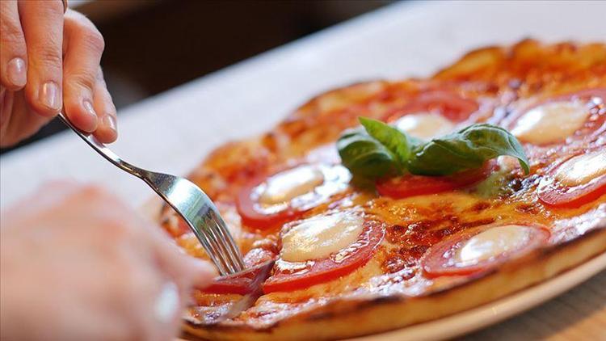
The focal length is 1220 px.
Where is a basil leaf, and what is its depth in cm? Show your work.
Position in the image: (465, 151)
Edge pixels: (409, 161), (517, 141)
Apparent size = √((517 - 409)² + (161 - 141)²) = 110 px
Actual size ≈ 4.8 cm
Depth = focal length × actual size / apparent size = 1220 × 4.8 / 110 = 53.2 cm
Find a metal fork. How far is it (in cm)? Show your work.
Position in the image: (183, 206)
Edge pixels: (59, 114), (243, 263)
Apparent size = √((243 - 59)² + (263 - 114)²) = 237 px
Actual size ≈ 10.3 cm
Depth = focal length × actual size / apparent size = 1220 × 10.3 / 237 = 53.0 cm
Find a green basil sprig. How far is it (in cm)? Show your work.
Position in the image: (422, 154)
Edge pixels: (338, 151), (523, 149)
Apparent size = √((523 - 338)² + (151 - 149)²) = 185 px
Actual size ≈ 8.4 cm
Depth = focal length × actual size / apparent size = 1220 × 8.4 / 185 = 55.4 cm
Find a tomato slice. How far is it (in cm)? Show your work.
Position in the image: (453, 244)
Edge pixels: (421, 263), (549, 236)
Apparent size = √((549 - 421)² + (263 - 236)²) = 131 px
Actual size ≈ 5.3 cm
Depth = focal length × actual size / apparent size = 1220 × 5.3 / 131 = 49.4 cm
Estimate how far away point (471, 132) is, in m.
0.538
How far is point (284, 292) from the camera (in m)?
0.513
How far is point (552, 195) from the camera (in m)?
0.521
